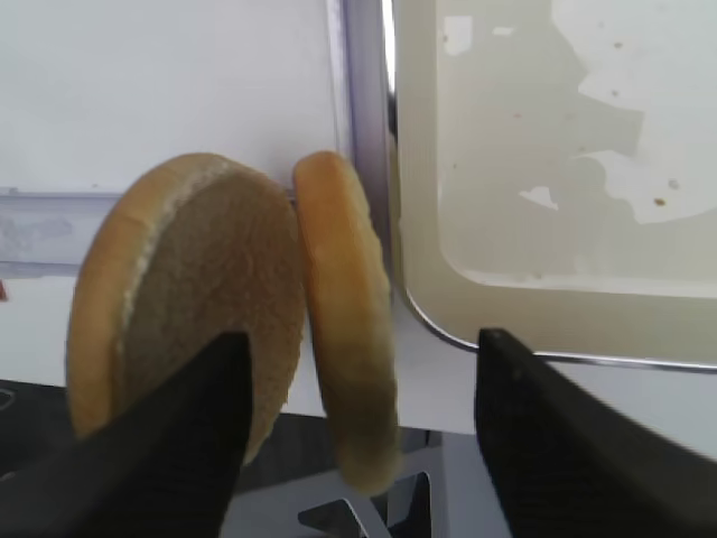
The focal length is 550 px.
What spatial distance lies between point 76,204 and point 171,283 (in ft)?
0.367

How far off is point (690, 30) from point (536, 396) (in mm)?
113

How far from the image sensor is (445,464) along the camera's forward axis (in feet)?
1.467

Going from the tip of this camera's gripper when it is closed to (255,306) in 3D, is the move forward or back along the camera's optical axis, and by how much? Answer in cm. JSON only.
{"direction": "forward", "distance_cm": 4.2}

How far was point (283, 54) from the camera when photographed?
170mm

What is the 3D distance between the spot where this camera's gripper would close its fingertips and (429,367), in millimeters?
94

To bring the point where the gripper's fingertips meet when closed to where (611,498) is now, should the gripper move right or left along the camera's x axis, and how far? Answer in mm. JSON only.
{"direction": "right", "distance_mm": 27}

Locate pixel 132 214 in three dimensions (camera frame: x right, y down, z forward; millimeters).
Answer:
(-49, -6, 119)

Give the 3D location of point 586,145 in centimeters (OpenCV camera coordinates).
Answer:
(6.6, -2.9, 16.1)

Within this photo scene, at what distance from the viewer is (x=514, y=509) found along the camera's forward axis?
3.85 inches

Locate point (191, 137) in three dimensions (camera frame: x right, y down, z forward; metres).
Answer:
(-0.058, -0.036, 0.190)

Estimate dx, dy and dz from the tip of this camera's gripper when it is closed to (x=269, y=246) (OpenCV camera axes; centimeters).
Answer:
(-2.8, -2.7, 4.5)

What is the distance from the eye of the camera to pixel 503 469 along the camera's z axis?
10.2 cm

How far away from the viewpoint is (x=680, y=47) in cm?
14.5

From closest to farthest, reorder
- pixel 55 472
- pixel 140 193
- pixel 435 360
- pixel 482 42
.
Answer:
pixel 55 472 < pixel 140 193 < pixel 482 42 < pixel 435 360

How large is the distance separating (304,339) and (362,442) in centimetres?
10.3

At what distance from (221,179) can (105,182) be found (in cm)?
9.0

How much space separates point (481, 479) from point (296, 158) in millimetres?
358

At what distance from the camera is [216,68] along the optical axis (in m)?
0.177

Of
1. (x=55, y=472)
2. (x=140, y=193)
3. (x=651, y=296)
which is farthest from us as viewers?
(x=651, y=296)

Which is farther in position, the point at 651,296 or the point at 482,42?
the point at 651,296

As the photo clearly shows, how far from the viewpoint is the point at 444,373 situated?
8.23 inches

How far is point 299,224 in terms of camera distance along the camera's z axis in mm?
126

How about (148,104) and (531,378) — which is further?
(148,104)

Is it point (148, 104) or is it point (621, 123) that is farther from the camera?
point (148, 104)

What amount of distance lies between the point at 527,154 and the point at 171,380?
12.0cm

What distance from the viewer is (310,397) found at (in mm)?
230
